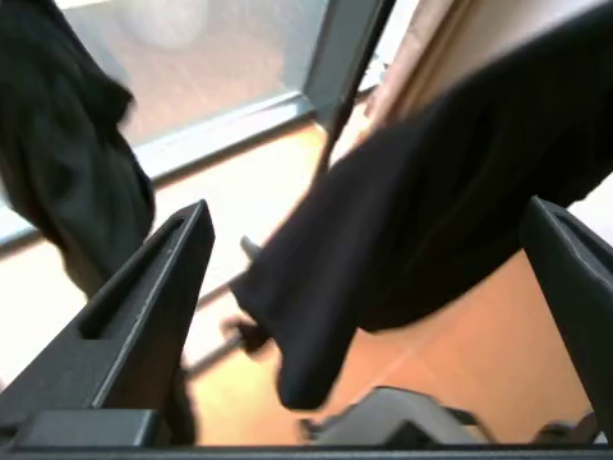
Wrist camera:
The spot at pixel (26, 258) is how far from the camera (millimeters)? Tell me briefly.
The distance between the lens and the spot at pixel (26, 258) is 1271 mm.
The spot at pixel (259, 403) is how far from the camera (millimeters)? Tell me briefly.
The distance between the lens and the spot at pixel (259, 403) is 1203 mm.
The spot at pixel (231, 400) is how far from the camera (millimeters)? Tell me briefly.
The distance between the lens and the spot at pixel (231, 400) is 1194 mm.
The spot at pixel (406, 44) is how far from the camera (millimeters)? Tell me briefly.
The distance between the lens and the spot at pixel (406, 44) is 1517 mm.
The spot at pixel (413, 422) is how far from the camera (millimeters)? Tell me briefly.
The distance between the lens and the spot at pixel (413, 422) is 1039 mm.
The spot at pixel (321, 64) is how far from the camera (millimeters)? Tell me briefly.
The distance between the lens and the spot at pixel (321, 64) is 1610 mm.
